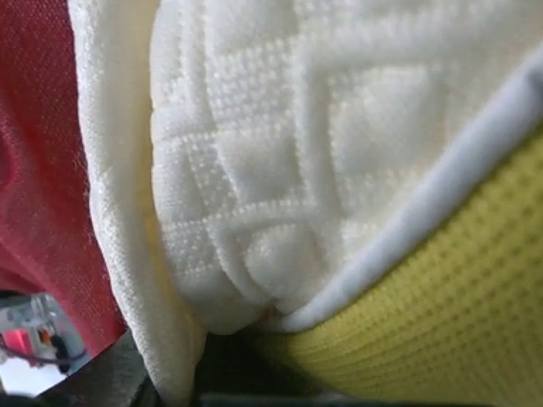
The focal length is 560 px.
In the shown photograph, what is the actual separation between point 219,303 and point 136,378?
17mm

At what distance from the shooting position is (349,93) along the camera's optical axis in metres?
0.065

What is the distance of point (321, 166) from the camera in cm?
7.0

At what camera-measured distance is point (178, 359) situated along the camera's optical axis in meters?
0.089

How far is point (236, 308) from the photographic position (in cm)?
8.8

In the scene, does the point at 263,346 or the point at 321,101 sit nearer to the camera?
the point at 321,101

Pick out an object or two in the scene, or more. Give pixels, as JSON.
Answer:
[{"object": "yellow band", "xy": [484, 300]}]

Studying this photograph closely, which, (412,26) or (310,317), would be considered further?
(310,317)

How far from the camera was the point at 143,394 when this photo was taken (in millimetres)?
76

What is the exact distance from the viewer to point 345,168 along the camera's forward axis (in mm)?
69

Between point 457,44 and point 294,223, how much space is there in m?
0.029

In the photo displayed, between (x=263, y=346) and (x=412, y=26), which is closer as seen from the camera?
(x=412, y=26)

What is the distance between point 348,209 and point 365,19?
0.023 meters

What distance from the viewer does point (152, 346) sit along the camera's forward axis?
8.4 cm

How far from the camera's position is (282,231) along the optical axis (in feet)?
0.250

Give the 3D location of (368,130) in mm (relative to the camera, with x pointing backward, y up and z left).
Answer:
(-66, 8, -11)

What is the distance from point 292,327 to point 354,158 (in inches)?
1.23

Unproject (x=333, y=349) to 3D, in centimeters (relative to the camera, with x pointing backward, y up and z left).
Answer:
(-8.3, -2.2, -0.9)
